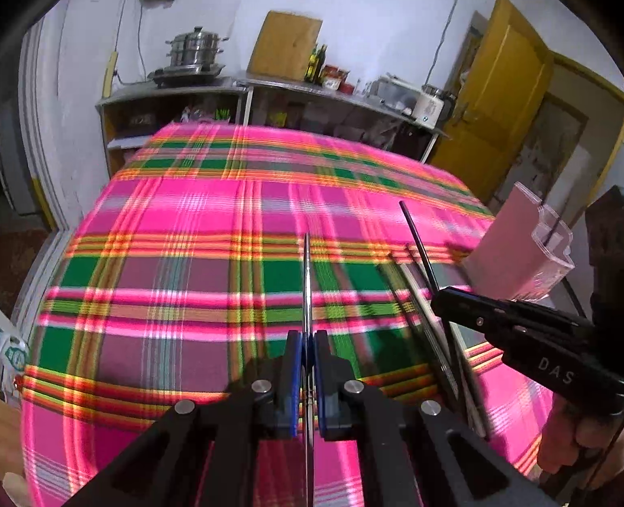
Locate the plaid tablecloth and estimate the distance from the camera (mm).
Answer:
(182, 273), 182 mm

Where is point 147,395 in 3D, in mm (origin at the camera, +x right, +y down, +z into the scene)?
(-105, 87, 112)

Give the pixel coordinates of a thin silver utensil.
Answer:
(306, 282)

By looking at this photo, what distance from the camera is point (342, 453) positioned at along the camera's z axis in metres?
0.120

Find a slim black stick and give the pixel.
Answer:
[417, 246]

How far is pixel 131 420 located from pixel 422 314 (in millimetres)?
254

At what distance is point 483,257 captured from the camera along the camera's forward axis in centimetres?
26.8

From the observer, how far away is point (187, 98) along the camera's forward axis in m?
0.909

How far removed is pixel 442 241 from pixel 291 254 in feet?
0.733

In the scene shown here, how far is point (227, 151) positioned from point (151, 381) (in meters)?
0.337

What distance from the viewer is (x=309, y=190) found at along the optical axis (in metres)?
0.315

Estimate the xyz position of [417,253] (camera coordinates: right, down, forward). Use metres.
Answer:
(0.127, -0.002, 0.280)

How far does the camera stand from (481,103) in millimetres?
1075

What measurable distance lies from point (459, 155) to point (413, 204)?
4.679 feet

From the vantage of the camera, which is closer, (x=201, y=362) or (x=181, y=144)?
(x=201, y=362)

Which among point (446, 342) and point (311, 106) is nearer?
point (446, 342)

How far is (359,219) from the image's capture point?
0.970 ft

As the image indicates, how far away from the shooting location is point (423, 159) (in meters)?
1.297

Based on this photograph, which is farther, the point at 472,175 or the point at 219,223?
the point at 472,175

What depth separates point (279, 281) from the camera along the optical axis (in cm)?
20.4
